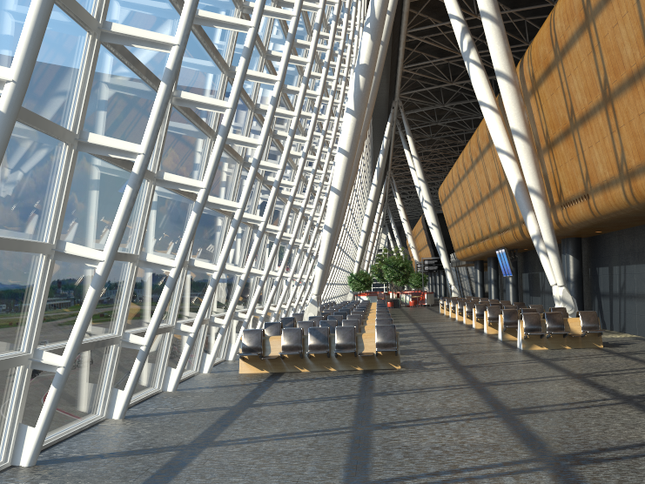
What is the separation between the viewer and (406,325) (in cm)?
3114

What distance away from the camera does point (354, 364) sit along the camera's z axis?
1525 cm

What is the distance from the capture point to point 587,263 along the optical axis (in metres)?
26.1

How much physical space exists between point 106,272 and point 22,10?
251 centimetres

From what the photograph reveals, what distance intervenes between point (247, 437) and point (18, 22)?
16.0 feet

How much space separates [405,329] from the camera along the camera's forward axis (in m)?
28.2

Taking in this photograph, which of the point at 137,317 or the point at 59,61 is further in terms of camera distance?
the point at 137,317

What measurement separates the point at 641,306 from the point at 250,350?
1149 cm

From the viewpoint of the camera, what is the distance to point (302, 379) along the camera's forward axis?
13.9 m

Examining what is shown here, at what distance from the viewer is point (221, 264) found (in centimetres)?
1301

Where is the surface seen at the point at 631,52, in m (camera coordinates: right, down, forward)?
(5.60, -3.42, 14.07)

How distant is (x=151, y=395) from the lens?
12422 mm

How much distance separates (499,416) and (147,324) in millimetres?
5471

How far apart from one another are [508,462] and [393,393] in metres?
4.77

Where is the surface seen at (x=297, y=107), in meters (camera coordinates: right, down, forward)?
(-0.51, -2.72, 15.81)

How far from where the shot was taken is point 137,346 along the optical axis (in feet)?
34.0

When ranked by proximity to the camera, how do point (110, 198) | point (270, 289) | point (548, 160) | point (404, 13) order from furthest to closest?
point (404, 13) → point (270, 289) → point (548, 160) → point (110, 198)

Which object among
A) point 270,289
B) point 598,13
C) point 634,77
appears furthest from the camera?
point 270,289

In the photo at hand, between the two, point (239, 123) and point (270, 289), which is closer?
point (239, 123)

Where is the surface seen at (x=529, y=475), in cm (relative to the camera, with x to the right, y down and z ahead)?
(178, 200, 645)

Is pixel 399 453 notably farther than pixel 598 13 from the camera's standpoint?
No

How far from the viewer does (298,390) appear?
12.5 metres

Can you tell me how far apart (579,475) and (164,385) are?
8260mm
